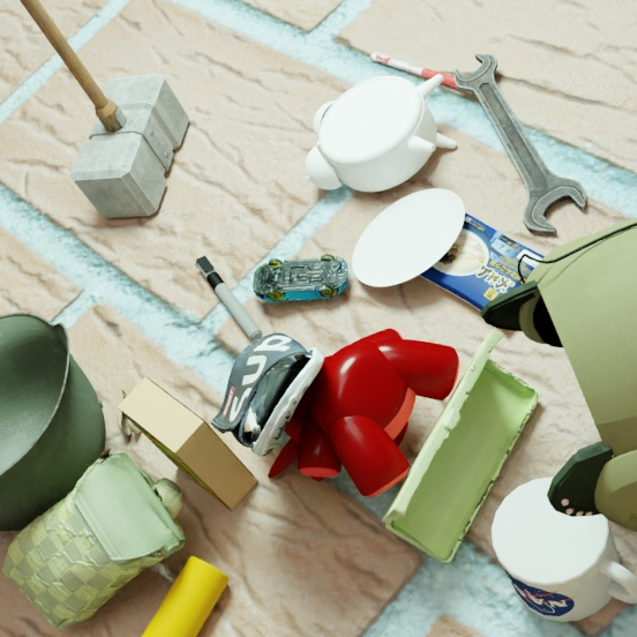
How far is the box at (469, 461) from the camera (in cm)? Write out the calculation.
Edge pixels: (503, 333), (393, 533)
Real span parallel to the image plane ≈ 20.1 cm
Span in the image = √((503 − 393)² + (533 − 333)²) = 228 px
Focal length ≈ 1060 px
Distance = focal length × real span ÷ span in the image = 1060 × 20.1 ÷ 228 = 93.4 cm
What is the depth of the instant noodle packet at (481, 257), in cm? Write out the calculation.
Edge pixels: (421, 275), (542, 256)
Real span parallel to the image plane ≈ 12.3 cm
Span in the image = √((542 − 421)² + (275 − 256)²) = 122 px
Distance = focal length × real span ÷ span in the image = 1060 × 12.3 ÷ 122 = 106.9 cm
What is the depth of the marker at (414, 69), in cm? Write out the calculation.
Edge pixels: (368, 54), (456, 81)
Real span parallel to the image plane ≈ 10.9 cm
Span in the image = √((456 − 368)² + (81 − 54)²) = 92 px
Distance = focal length × real span ÷ span in the image = 1060 × 10.9 ÷ 92 = 125.6 cm
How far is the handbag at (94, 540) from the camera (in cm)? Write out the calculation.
Edge pixels: (33, 604), (169, 479)
Real span parallel to the image plane ≈ 17.6 cm
Span in the image = √((169 − 33)² + (604 − 479)²) = 185 px
Distance = focal length × real span ÷ span in the image = 1060 × 17.6 ÷ 185 = 100.8 cm
